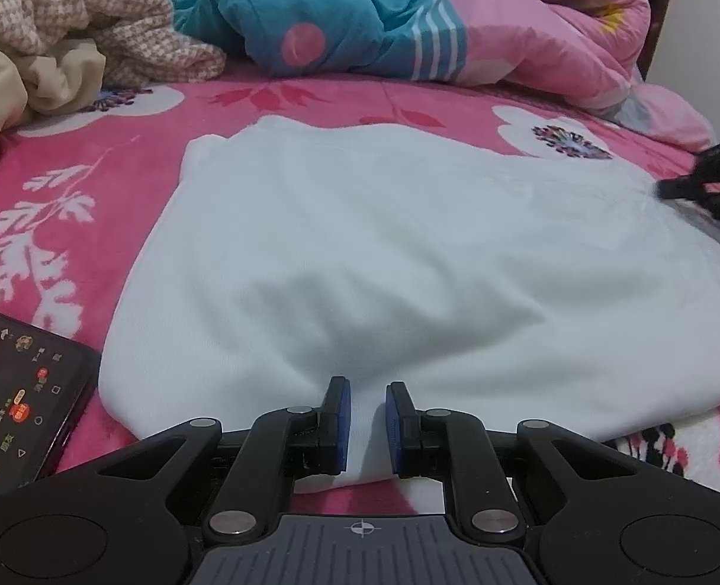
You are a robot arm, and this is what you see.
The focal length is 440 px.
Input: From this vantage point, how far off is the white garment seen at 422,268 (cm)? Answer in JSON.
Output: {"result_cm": 18.1}
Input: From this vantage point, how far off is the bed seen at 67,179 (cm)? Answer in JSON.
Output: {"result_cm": 23.9}
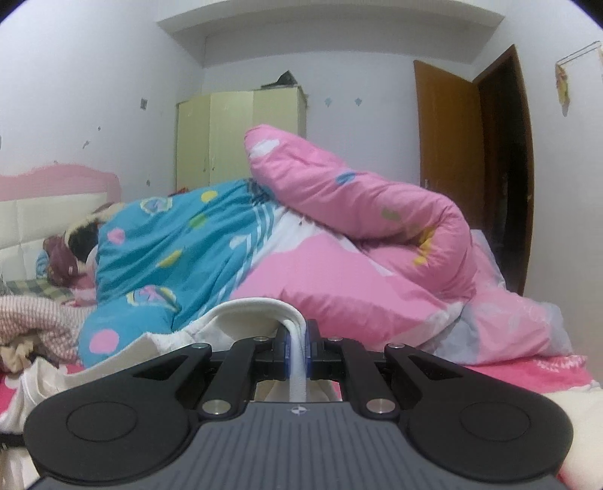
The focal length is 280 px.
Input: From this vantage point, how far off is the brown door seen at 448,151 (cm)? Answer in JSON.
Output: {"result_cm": 186.5}
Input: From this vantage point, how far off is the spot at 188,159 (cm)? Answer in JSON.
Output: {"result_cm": 200.4}
